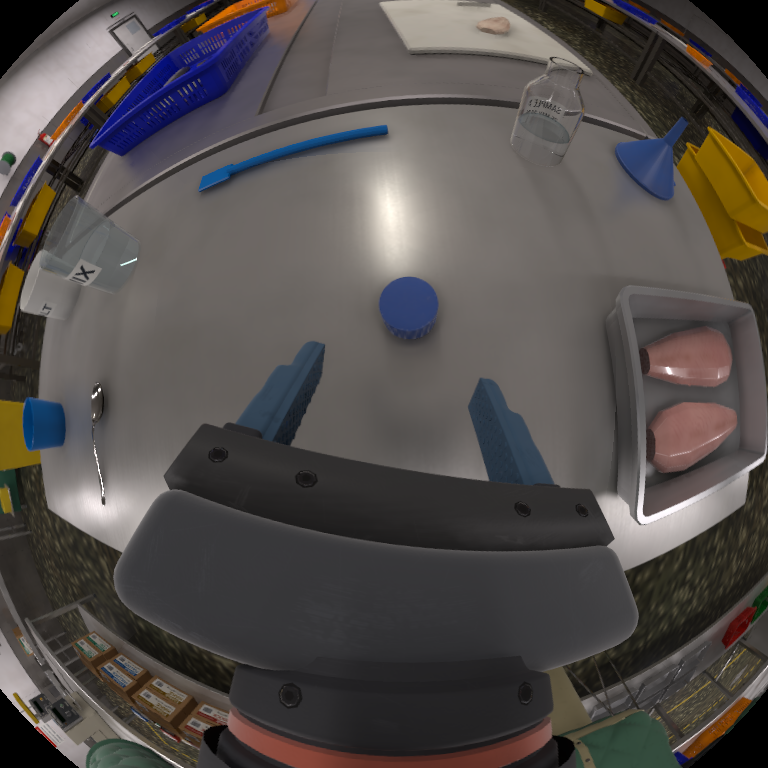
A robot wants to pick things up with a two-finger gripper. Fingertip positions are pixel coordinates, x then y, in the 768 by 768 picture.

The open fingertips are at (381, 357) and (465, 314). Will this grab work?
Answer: No

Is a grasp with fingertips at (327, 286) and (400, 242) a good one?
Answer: No

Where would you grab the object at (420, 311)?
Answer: [[369, 315], [448, 309]]

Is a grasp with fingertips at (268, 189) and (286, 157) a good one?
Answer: No

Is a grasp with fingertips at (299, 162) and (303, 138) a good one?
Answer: Yes

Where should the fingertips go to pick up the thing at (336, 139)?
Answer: [[253, 177], [272, 148]]

